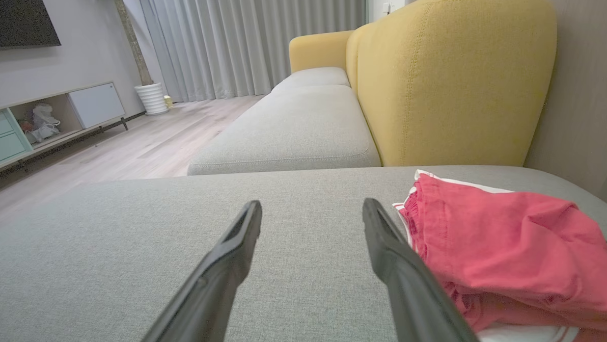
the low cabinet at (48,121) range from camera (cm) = 213
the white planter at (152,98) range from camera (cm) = 328
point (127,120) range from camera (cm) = 315
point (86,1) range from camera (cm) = 269
